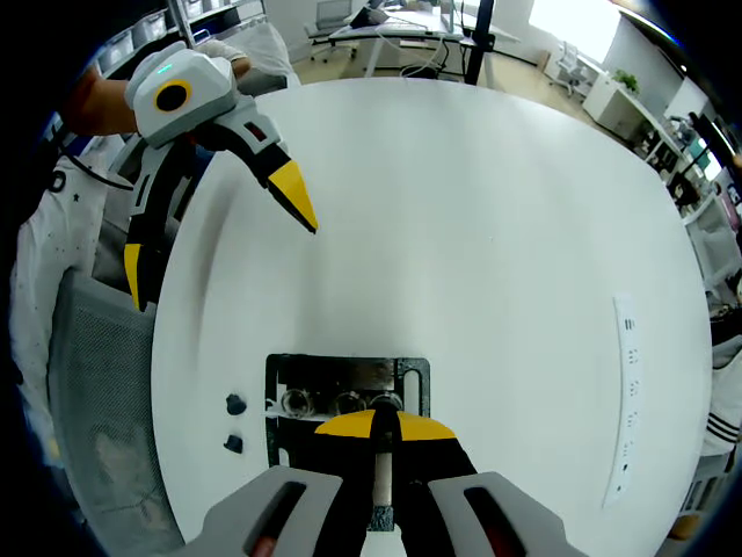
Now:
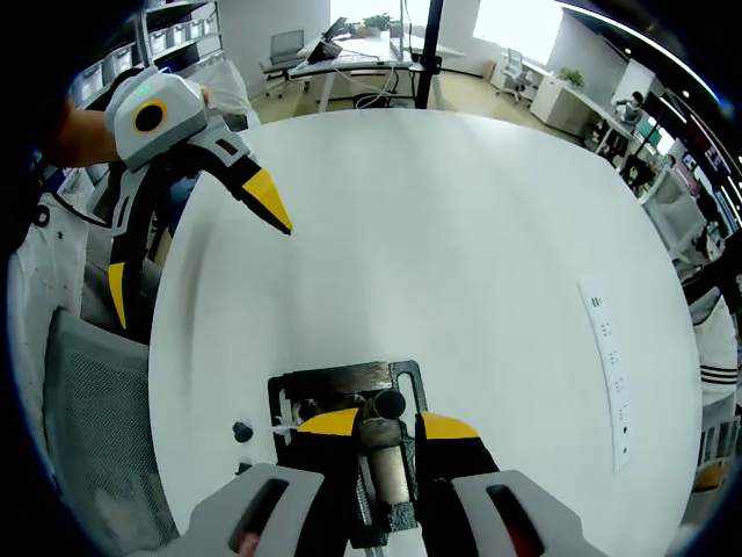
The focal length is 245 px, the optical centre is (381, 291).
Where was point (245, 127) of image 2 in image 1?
[283, 86]
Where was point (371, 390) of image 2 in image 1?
[371, 389]
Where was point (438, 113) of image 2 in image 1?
[488, 92]
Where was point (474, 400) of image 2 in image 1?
[481, 412]
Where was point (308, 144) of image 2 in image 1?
[346, 110]
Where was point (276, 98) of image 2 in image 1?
[321, 62]
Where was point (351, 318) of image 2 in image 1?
[366, 303]
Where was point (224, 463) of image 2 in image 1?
[216, 435]
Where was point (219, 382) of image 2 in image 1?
[222, 351]
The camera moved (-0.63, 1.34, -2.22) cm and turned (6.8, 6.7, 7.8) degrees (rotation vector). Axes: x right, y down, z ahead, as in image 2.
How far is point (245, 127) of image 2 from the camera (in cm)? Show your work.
Same point in image 1: (283, 86)
Lens distortion: too large to triangulate
Estimated depth ≈ 73.3 cm
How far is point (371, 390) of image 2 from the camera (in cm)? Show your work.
Same point in image 1: (371, 389)
Lens distortion: small
Without the rotation = (371, 389) rotated by (-6.8, -6.7, -7.8) degrees = (357, 428)
Shift in y = 428 - 390 = 38 px
Pixels from centre = 428 - 291 = 137 px
Depth = (focal length · move down - pixels from centre · move ahead) / shift = (245 · 1.34 - 137 · (-2.22)) / 38 = (328.3 - (-304.14)) / 38 = 632.44 / 38 = 16.6 cm
